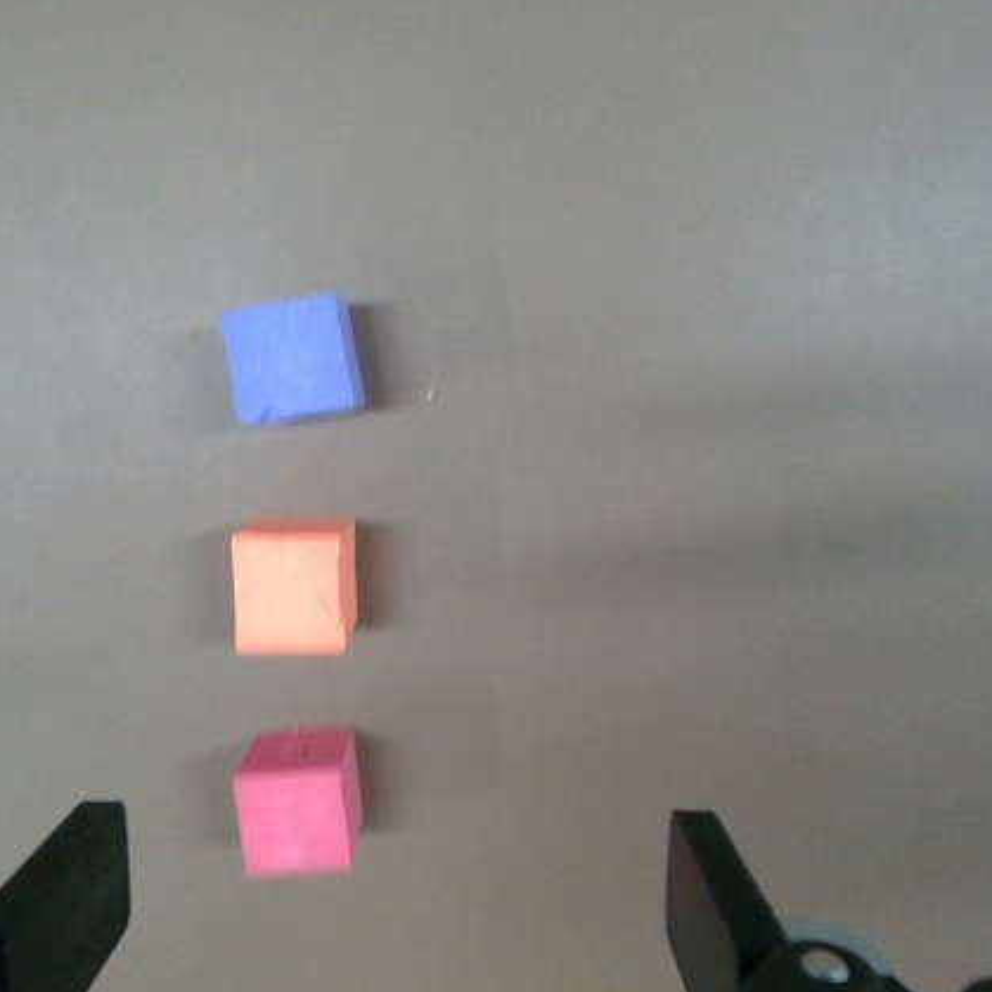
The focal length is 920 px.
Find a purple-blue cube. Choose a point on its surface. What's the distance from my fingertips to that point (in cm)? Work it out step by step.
Where the fingertips would meet: at (399, 861), depth ≈ 16.4 cm
Purple-blue cube: at (294, 368), depth ≈ 47.0 cm
Ahead = object depth - fingertip depth = 47.0 - 16.4 = 30.6 cm
Right of the fingertips ≈ -7.3 cm
Down from the fingertips ≈ -13.7 cm
Distance = sqrt(ahead^2 + right^2 + down^2) = sqrt(30.6^2 + (-7.3)^2 + (-13.7)^2) = 34.3 cm
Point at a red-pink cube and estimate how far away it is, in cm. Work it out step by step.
Location: (299, 775)
Opposite edges: (293, 730), (302, 872)
Span in the image = sqrt((302 - 293)^2 + (872 - 730)^2) = 142 px
Actual span ≈ 8.2 cm
Distance from the camera = focal length * actual span / span in the image = 920 * 8.2 / 142 = 53.1 cm
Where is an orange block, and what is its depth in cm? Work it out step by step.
Location: (294, 562)
Opposite edges: (235, 585), (356, 585)
Span in the image = 356 - 235 = 121 px
Actual span ≈ 6.4 cm
Distance from the camera = focal length * actual span / span in the image = 920 * 6.4 / 121 = 48.7 cm
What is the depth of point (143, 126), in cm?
50.5
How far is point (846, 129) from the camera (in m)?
0.51
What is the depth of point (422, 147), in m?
0.51
